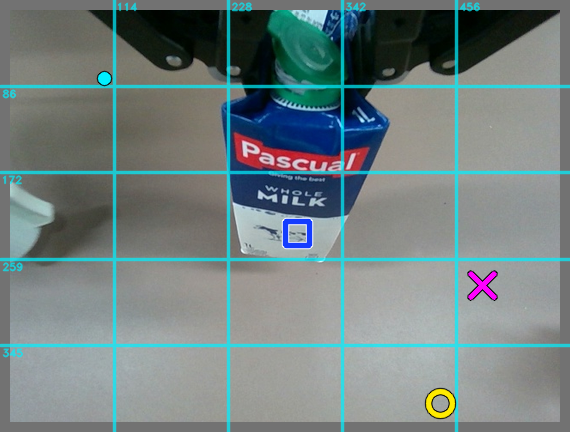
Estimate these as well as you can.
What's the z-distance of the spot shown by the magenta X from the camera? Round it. About 17 inches
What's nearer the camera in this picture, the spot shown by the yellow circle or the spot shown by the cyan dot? The spot shown by the yellow circle
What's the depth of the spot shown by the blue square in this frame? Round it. About 8 inches
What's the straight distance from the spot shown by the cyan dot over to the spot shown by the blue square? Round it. About 20 inches
